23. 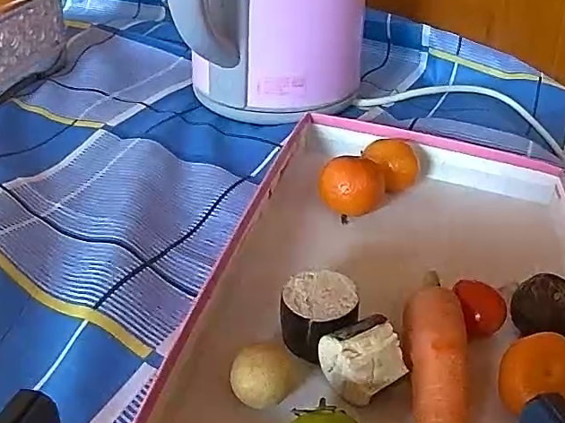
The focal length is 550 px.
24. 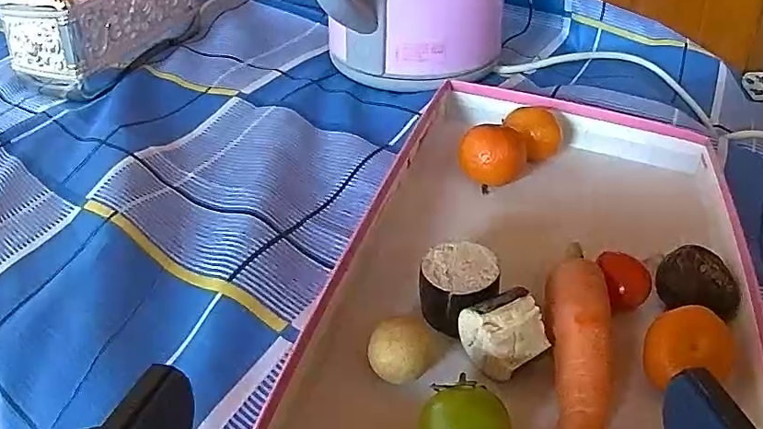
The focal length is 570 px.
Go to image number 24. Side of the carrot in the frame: right.
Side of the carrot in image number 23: right.
